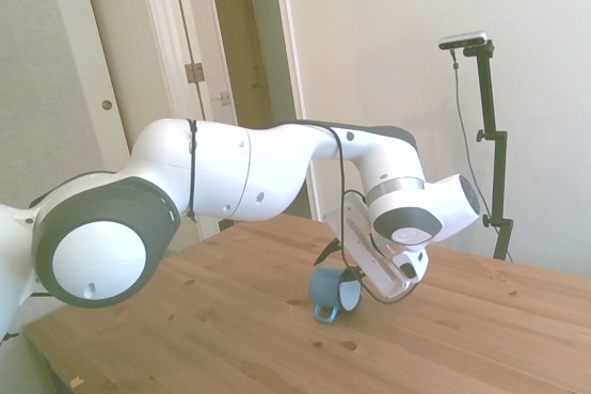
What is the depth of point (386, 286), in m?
0.76
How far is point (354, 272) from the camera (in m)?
0.79
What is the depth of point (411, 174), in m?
0.61
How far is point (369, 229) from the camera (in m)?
0.73
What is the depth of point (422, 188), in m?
0.60
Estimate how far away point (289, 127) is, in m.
0.53
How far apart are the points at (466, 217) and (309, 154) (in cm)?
26.2
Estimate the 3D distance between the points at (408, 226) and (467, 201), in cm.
10.3
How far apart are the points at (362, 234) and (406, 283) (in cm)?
11.2
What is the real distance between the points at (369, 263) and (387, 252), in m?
0.07
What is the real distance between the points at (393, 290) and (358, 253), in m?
0.09
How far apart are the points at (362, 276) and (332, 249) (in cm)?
7.4
